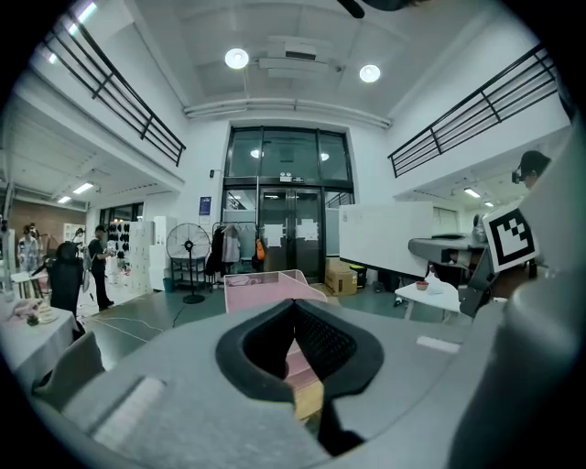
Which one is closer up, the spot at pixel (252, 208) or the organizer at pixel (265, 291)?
The organizer at pixel (265, 291), I think.
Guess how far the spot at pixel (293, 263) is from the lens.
I'd say 3.4 m.
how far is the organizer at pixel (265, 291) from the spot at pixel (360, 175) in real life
That's roughly 3.9 m.
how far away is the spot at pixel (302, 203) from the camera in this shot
3.5 m or so.
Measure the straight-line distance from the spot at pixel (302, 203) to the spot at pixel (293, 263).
That's roughly 1.5 m.
